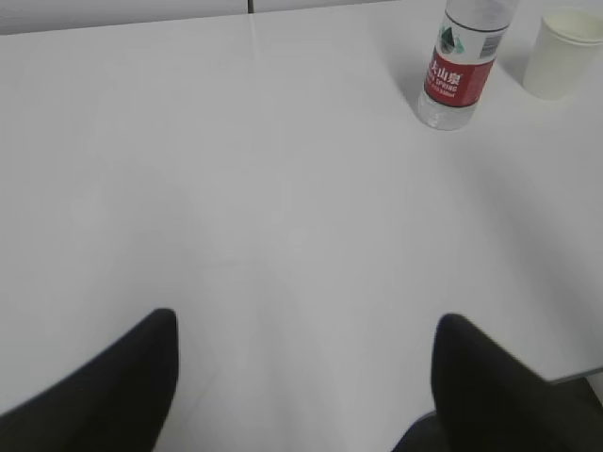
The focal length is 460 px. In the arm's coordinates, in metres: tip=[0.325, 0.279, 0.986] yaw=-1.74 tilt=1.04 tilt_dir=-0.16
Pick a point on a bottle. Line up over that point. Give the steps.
Bottle: at (474, 27)
Spot straight below the gripper: below the picture
Error right in the picture ≈ 0.137 m
Error up in the picture ≈ 0.311 m
Picture right, in the arm's axes = (cos(yaw), sin(yaw)) = (cos(-1.74), sin(-1.74)) = (-0.168, -0.986)
Picture up, in the arm's axes = (-sin(yaw), cos(yaw)) = (0.986, -0.168)
Move = error right · picture right + error up · picture up = 0.137 · (-0.168, -0.986) + 0.311 · (0.986, -0.168) = (0.284, -0.187) m
Goal = tip + move = (0.325, 0.279) + (0.284, -0.187) = (0.609, 0.092) m
Length of the move = √(0.284² + (-0.187)²) = 0.340 m
Lined up before the move (within 0.02 m)? 0.340 ≥ 0.02, so no
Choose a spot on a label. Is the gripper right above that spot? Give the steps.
Label: at (462, 63)
Spot straight below the gripper: below the picture
Error right in the picture ≈ 0.134 m
Error up in the picture ≈ 0.309 m
Picture right, in the arm's axes = (cos(yaw), sin(yaw)) = (cos(-1.74), sin(-1.74)) = (-0.168, -0.986)
Picture up, in the arm's axes = (-sin(yaw), cos(yaw)) = (0.986, -0.168)
Move = error right · picture right + error up · picture up = 0.134 · (-0.168, -0.986) + 0.309 · (0.986, -0.168) = (0.282, -0.184) m
Goal = tip + move = (0.325, 0.279) + (0.282, -0.184) = (0.607, 0.095) m
Length of the move = √(0.282² + (-0.184)²) = 0.337 m
Lined up (within 0.02 m)? 0.337 ≥ 0.02, so no
